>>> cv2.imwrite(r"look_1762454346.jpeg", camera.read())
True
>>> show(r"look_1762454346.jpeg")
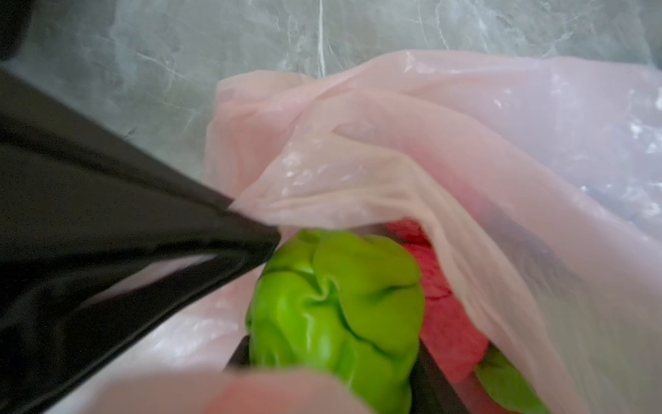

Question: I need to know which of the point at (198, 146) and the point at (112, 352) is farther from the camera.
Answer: the point at (198, 146)

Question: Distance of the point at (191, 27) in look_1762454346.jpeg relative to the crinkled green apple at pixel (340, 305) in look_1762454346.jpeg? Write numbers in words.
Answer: two hundred seventy-two millimetres

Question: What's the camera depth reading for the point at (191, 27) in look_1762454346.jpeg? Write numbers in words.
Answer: two hundred thirty-one millimetres

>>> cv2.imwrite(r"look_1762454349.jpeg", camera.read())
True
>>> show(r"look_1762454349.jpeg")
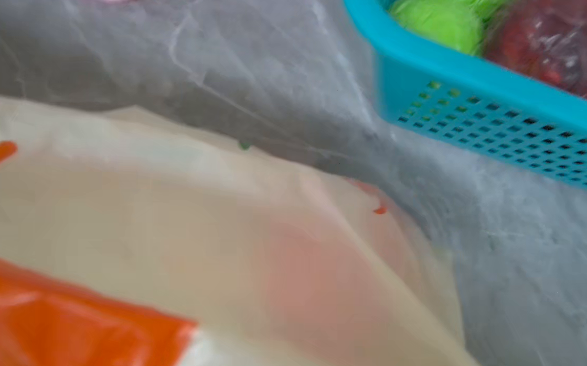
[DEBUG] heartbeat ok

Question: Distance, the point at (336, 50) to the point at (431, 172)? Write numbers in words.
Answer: one hundred five millimetres

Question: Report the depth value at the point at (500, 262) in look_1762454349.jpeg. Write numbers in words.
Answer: two hundred ten millimetres

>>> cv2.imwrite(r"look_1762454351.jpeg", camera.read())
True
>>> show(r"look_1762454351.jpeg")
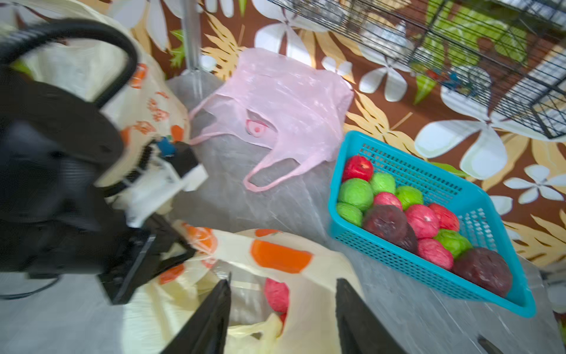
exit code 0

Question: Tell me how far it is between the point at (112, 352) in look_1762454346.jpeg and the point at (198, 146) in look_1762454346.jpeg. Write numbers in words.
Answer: one hundred seventy-three millimetres

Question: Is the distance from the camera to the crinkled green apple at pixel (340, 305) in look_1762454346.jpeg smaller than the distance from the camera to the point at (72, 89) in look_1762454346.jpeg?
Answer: yes

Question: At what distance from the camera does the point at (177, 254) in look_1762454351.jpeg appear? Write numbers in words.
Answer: two hundred fifty-five millimetres

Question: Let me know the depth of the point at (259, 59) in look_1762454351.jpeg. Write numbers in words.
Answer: five hundred four millimetres

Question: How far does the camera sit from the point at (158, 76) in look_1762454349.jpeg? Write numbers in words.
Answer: two hundred forty-two millimetres

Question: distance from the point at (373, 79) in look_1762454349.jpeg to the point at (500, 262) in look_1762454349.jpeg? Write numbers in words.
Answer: one hundred forty-seven millimetres

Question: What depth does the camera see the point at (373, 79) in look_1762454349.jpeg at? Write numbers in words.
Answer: two hundred forty-nine millimetres

